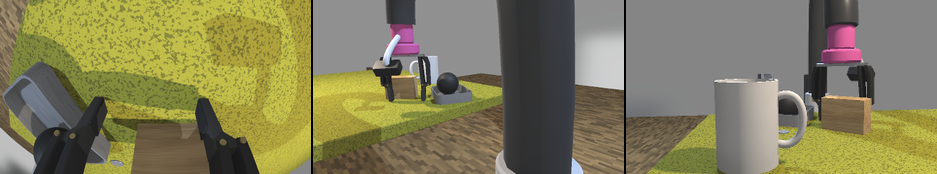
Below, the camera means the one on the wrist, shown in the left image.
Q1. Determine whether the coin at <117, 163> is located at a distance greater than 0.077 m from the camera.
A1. yes

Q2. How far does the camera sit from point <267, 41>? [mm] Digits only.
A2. 82

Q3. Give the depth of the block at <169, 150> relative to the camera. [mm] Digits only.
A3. 109

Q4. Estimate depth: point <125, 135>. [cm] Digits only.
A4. 14.9

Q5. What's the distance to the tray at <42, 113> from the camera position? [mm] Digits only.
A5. 133

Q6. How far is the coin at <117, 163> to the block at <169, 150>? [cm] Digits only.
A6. 12.9

